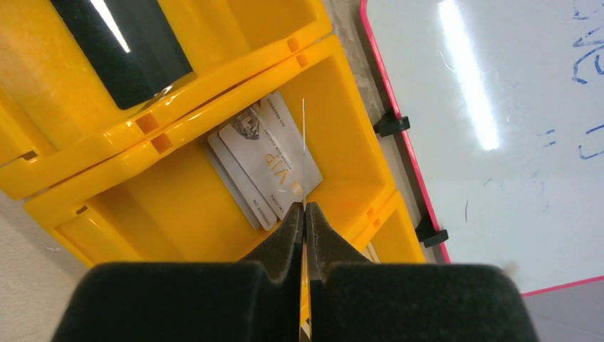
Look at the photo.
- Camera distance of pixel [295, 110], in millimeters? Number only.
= 238
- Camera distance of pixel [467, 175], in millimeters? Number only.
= 341
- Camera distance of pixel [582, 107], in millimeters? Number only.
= 299
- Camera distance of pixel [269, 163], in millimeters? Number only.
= 235
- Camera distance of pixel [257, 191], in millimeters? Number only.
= 231
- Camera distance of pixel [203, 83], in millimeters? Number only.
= 138
